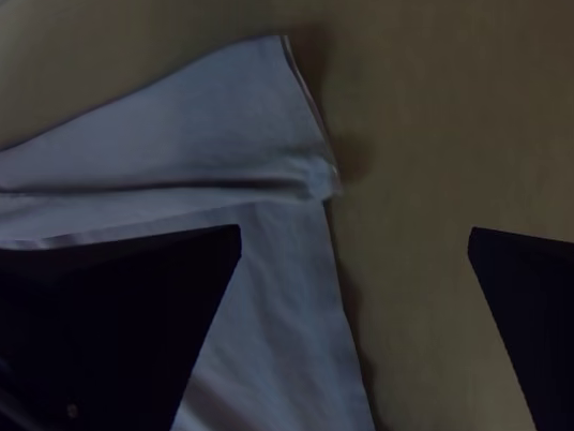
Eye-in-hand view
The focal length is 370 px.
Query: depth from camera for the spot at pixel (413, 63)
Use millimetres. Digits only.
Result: 237
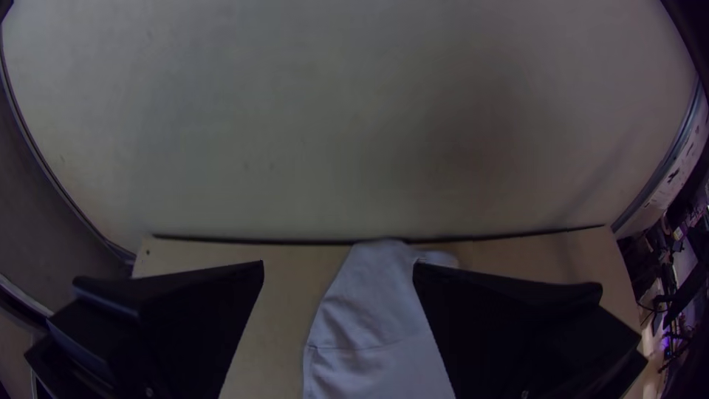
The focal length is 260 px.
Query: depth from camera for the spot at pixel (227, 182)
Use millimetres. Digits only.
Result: 291
